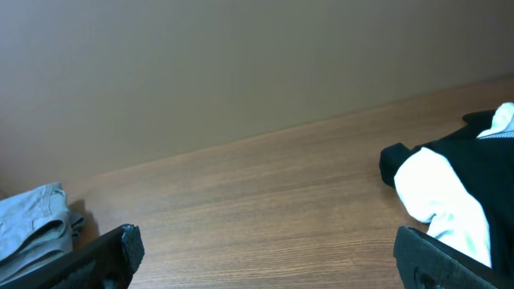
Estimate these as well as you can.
Q1. What is the current distance between the fingertips and the black garment at column 463, row 155? No need to be exact. Don't use digits.
A1. thirty-five centimetres

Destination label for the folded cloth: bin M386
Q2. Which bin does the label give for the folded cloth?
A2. The label gives bin M386.

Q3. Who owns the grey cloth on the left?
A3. I can't tell from the photo who owns it.

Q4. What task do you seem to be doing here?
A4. I seem to be handling or folding cloth items on a wooden surface.

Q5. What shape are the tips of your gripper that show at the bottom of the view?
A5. Pointed and wedge-like

